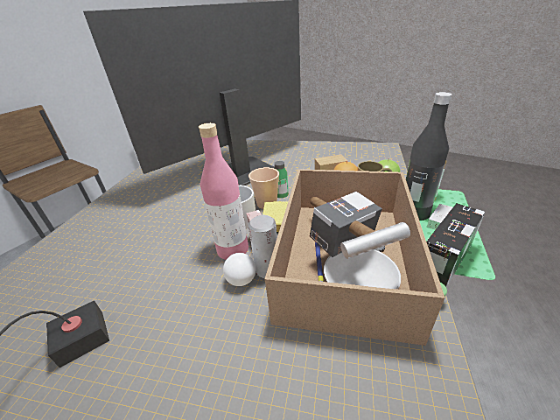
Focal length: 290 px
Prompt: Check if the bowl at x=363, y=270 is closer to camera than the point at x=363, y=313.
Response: No

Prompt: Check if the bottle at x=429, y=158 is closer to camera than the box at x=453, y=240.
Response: No

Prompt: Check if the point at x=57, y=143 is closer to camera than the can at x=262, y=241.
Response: No

